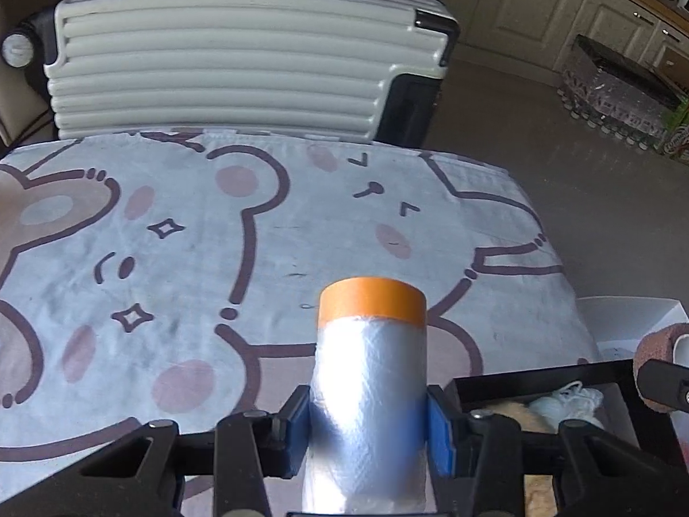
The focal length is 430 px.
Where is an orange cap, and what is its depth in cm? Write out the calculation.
Position in the image: (362, 295)
Opposite edges: (319, 302), (425, 301)
Apparent span = sqrt((425 - 319)^2 + (302 - 301)^2) = 106 px
True span ≈ 3.8 cm
Depth = focal length * true span / apparent span = 430 * 3.8 / 106 = 15.4 cm
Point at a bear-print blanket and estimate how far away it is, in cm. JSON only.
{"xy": [116, 282], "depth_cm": 32.8}
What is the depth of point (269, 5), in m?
0.36
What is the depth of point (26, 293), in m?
0.30
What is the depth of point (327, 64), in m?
0.42
